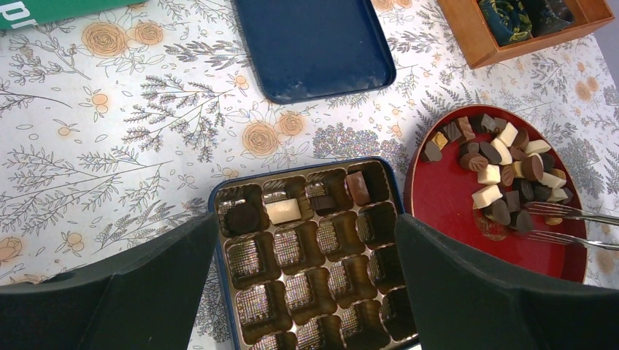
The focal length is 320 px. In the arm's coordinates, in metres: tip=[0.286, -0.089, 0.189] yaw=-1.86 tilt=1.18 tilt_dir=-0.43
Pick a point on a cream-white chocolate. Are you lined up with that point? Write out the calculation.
Cream-white chocolate: pixel (484, 197)
Going straight down, the gripper lands at: (250, 243)
Error right in the picture ~ 0.297 m
Error up in the picture ~ 0.068 m
Picture right, in the arm's axes = (cos(yaw), sin(yaw)) = (cos(-1.86), sin(-1.86)) = (-0.285, -0.958)
Picture up, in the arm's axes = (-sin(yaw), cos(yaw)) = (0.958, -0.285)
Move = error right * picture right + error up * picture up = 0.297 * (-0.285, -0.958) + 0.068 * (0.958, -0.285) = (-0.020, -0.304) m
New position = tip + move = (0.286, -0.089) + (-0.020, -0.304) = (0.266, -0.393) m
Distance to move = sqrt((-0.020)**2 + (-0.304)**2) = 0.305 m
Lined up (within 0.02 m)? 0.305 >= 0.02, so no
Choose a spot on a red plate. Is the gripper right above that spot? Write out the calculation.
Red plate: pixel (441, 185)
Going straight down, the gripper lands at: (250, 243)
Error right in the picture ~ 0.243 m
Error up in the picture ~ 0.082 m
Picture right, in the arm's axes = (cos(yaw), sin(yaw)) = (cos(-1.86), sin(-1.86)) = (-0.285, -0.958)
Picture up, in the arm's axes = (-sin(yaw), cos(yaw)) = (0.958, -0.285)
Move = error right * picture right + error up * picture up = 0.243 * (-0.285, -0.958) + 0.082 * (0.958, -0.285) = (0.009, -0.256) m
New position = tip + move = (0.286, -0.089) + (0.009, -0.256) = (0.295, -0.345) m
Distance to move = sqrt(0.009**2 + (-0.256)**2) = 0.256 m
Lined up (within 0.02 m)? 0.256 >= 0.02, so no
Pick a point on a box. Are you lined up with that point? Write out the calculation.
Box: pixel (482, 51)
Going straight down, the gripper lands at: (250, 243)
Error right in the picture ~ 0.315 m
Error up in the picture ~ 0.283 m
Picture right, in the arm's axes = (cos(yaw), sin(yaw)) = (cos(-1.86), sin(-1.86)) = (-0.285, -0.958)
Picture up, in the arm's axes = (-sin(yaw), cos(yaw)) = (0.958, -0.285)
Move = error right * picture right + error up * picture up = 0.315 * (-0.285, -0.958) + 0.283 * (0.958, -0.285) = (0.181, -0.382) m
New position = tip + move = (0.286, -0.089) + (0.181, -0.382) = (0.467, -0.471) m
Distance to move = sqrt(0.181**2 + (-0.382)**2) = 0.423 m
Lined up (within 0.02 m)? 0.423 >= 0.02, so no
